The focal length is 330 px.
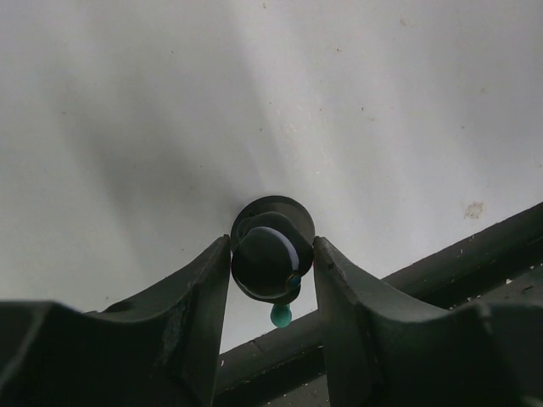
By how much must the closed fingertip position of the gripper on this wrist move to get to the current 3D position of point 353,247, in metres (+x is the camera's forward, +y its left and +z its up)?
(0.044, -0.048, -0.006)

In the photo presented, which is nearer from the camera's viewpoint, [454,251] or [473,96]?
[473,96]

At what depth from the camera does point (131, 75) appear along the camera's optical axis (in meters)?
0.151

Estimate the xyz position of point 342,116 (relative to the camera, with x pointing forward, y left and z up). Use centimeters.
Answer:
(17.8, -3.6, 4.8)

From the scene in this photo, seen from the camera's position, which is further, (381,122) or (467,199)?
(467,199)

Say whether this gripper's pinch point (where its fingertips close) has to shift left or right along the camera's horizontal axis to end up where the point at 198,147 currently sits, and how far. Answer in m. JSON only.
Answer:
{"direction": "left", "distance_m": 0.035}

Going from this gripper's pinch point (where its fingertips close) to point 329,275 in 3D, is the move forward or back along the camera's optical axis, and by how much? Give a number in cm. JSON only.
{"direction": "back", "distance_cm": 4.7}

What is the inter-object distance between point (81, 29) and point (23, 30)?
0.022 meters

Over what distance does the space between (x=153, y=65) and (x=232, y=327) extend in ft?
0.464

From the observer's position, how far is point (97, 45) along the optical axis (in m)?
0.146

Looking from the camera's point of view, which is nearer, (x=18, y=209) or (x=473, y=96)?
(x=18, y=209)

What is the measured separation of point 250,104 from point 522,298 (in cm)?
22.6

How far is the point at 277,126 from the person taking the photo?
0.171 m

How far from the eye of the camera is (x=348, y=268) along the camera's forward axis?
0.103 metres

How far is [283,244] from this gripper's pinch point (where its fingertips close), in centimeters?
2.2

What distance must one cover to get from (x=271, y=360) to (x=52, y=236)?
139 mm

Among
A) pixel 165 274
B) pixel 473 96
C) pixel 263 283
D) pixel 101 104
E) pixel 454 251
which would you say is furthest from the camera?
pixel 454 251

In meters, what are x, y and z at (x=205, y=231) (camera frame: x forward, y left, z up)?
(0.172, 0.036, -0.013)

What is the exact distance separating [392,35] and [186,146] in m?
0.124

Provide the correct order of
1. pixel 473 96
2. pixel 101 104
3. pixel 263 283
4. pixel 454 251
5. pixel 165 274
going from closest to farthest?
pixel 263 283, pixel 101 104, pixel 165 274, pixel 473 96, pixel 454 251

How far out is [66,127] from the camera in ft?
0.489

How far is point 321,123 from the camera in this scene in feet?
0.576

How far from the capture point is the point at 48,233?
0.155 m

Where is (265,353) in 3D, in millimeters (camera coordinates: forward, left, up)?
(199, 5, -89)

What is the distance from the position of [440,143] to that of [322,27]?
9.5 cm

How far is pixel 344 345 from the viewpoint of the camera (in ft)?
0.272

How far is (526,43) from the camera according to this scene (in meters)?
0.195
